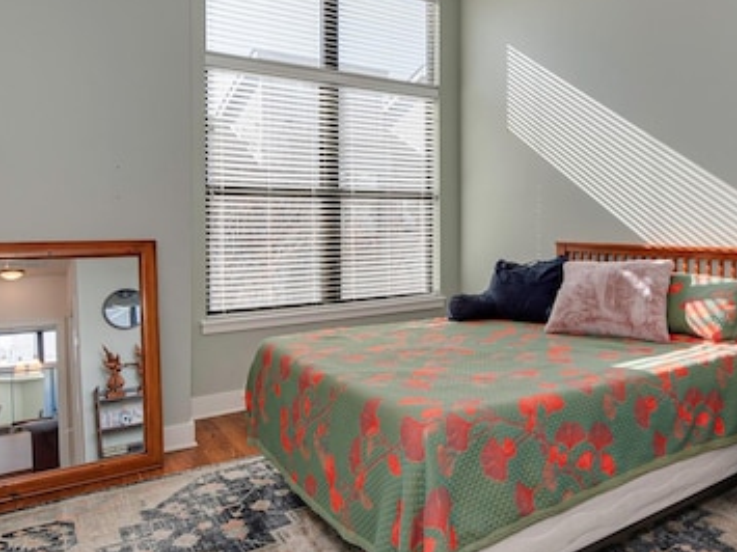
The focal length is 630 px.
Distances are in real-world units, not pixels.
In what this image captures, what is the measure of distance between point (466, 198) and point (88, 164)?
258 cm

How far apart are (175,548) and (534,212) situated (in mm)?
2797

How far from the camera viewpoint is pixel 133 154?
11.0ft

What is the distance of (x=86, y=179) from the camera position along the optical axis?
3.27 metres

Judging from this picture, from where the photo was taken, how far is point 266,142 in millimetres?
4073

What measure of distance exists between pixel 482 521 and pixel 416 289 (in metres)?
3.08

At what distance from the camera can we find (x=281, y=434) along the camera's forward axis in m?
2.65

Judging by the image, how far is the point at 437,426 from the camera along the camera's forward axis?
1745mm

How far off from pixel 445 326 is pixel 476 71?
2.22 meters

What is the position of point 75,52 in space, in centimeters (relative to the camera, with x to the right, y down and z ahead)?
(-141, -110, 319)

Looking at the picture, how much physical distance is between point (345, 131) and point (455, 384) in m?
2.66

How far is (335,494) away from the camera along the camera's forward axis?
218cm

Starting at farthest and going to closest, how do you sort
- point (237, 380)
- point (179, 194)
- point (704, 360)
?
point (237, 380), point (179, 194), point (704, 360)

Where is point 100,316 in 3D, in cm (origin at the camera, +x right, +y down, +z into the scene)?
(-127, 18, 328)

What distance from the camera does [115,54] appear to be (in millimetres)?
3268

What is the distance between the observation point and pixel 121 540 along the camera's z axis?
8.47 feet

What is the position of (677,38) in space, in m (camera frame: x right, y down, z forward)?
(1.65, -1.27, 3.08)

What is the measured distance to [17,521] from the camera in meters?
2.82

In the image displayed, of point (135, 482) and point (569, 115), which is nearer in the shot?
point (135, 482)

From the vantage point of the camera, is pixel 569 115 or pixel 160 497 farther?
pixel 569 115

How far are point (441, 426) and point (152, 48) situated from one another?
261 centimetres

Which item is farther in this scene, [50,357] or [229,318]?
[229,318]

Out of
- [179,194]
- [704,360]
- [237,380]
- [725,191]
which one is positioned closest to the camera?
[704,360]
